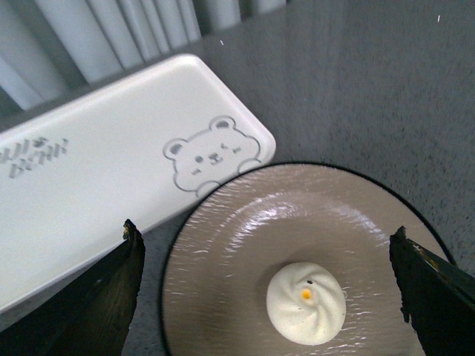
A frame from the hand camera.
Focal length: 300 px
Operator: What's the sideways correction so the jaws line up with the plate seen at (246, 245)?
Robot: 1 mm to the left
Operator: how far is the plate seen at (246, 245) off the gripper line vertically in the hand cam
Robot: 110 mm down
Operator: The plate seen at (246, 245) — how far ahead of the fingertips along the approach axis?
Robot: approximately 121 mm
